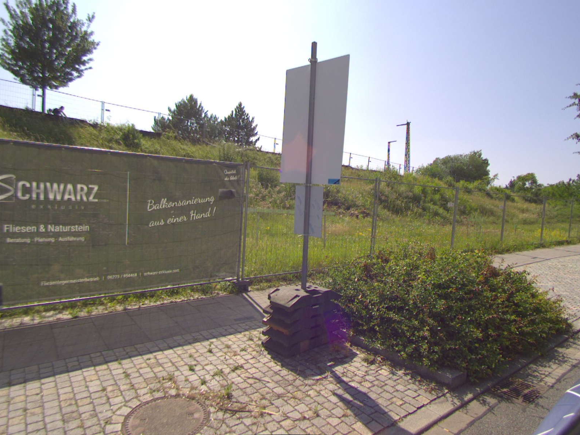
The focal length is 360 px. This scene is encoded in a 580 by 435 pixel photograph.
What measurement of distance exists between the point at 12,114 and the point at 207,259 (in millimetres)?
19740

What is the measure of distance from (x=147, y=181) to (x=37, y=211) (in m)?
1.26

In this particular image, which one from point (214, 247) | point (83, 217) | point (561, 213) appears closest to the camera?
point (83, 217)

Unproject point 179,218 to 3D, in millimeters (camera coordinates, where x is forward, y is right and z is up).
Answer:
(5020, -1546, -10)

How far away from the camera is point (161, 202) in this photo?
482 cm

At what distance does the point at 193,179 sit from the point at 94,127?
64.8 feet

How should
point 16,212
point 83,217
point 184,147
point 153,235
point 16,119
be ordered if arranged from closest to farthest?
point 16,212
point 83,217
point 153,235
point 16,119
point 184,147

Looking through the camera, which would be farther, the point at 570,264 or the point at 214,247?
the point at 570,264

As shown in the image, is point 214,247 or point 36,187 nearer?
point 36,187

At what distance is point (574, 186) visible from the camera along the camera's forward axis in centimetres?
7185

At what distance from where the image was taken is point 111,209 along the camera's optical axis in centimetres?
448

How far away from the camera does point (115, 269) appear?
4581 millimetres

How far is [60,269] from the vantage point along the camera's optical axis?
4217 millimetres

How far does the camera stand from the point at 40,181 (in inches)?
157

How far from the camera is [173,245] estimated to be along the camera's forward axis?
5.04 metres

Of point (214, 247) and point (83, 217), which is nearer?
point (83, 217)

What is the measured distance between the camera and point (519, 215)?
38128 millimetres

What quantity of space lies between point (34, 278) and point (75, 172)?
48.6 inches

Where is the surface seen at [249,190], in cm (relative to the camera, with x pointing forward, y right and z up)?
(578, -66, 42)

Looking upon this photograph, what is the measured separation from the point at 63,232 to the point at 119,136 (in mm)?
19517

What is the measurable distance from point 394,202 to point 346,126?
913 inches

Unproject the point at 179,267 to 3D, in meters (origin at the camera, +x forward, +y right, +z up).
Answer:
(5.13, -1.56, -0.68)

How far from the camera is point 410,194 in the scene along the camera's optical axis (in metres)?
27.8
